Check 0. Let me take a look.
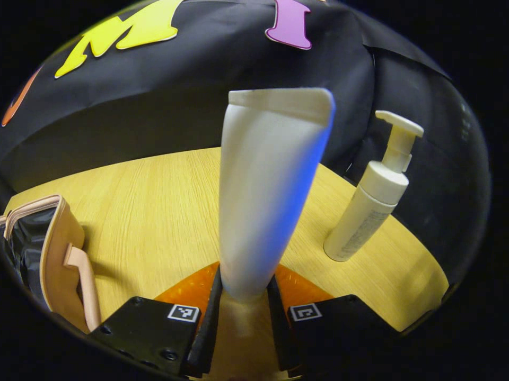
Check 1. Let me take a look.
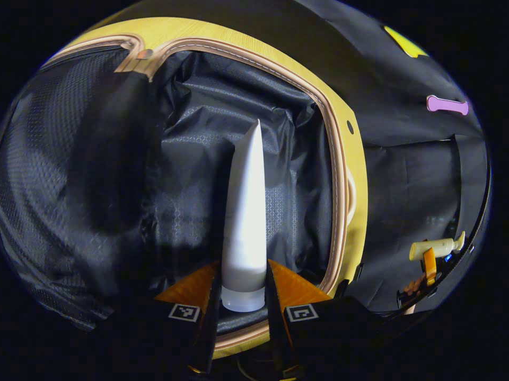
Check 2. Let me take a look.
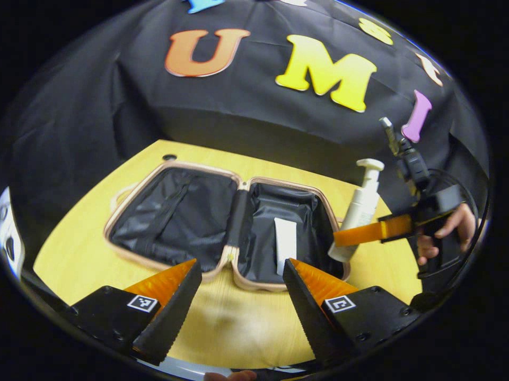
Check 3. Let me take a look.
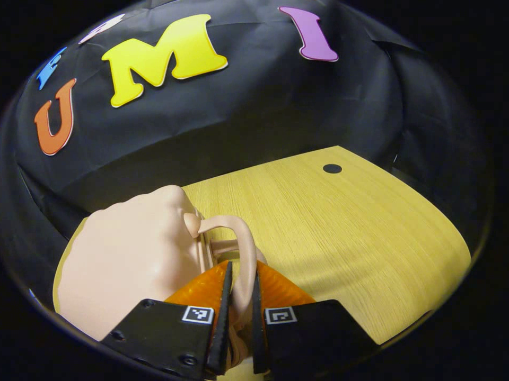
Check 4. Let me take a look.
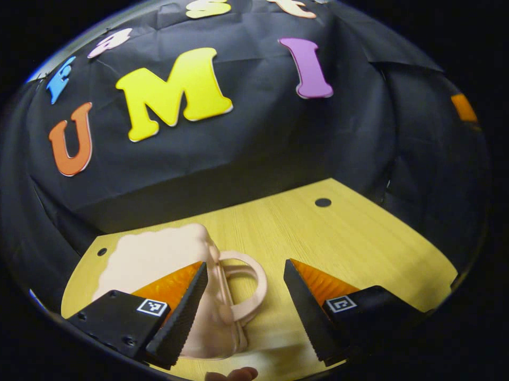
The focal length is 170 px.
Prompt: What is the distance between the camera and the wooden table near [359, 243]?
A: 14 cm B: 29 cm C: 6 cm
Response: B: 29 cm

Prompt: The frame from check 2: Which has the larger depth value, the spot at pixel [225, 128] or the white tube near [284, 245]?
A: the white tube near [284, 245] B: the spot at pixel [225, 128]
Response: B: the spot at pixel [225, 128]

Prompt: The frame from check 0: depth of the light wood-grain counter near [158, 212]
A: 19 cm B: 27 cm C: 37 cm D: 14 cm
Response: A: 19 cm

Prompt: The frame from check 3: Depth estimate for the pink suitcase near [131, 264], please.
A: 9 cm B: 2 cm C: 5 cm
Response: A: 9 cm

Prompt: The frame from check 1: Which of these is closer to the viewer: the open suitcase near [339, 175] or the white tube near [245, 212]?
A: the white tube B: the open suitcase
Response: A: the white tube

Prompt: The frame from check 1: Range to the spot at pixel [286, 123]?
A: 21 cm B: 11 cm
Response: A: 21 cm

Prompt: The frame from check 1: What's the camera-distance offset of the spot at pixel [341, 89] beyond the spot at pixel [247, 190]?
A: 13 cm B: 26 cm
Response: B: 26 cm

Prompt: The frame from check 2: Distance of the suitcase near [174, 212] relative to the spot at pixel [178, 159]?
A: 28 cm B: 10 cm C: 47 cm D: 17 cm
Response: A: 28 cm

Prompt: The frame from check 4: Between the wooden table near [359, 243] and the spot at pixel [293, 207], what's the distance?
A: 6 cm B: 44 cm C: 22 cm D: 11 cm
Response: C: 22 cm

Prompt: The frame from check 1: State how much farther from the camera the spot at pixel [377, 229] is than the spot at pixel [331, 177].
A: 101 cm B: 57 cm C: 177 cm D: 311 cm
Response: B: 57 cm

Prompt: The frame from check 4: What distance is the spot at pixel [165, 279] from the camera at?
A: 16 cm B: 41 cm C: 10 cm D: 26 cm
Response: C: 10 cm

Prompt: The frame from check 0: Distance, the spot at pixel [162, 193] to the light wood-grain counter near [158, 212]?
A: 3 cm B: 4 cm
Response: B: 4 cm

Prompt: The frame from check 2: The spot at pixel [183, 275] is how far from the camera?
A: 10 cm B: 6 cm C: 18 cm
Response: A: 10 cm

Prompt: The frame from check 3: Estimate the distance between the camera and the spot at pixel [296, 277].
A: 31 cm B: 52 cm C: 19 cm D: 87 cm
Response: C: 19 cm

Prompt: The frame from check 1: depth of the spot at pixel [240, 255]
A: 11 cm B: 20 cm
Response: A: 11 cm

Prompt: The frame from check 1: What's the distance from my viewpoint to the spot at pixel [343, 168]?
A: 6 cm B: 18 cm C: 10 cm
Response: B: 18 cm

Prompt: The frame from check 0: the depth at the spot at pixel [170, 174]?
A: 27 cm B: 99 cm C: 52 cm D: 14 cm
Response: A: 27 cm

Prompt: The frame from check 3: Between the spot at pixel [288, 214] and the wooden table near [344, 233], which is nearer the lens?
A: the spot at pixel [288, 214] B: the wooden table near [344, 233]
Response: B: the wooden table near [344, 233]

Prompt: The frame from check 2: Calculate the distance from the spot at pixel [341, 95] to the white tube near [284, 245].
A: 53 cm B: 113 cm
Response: A: 53 cm

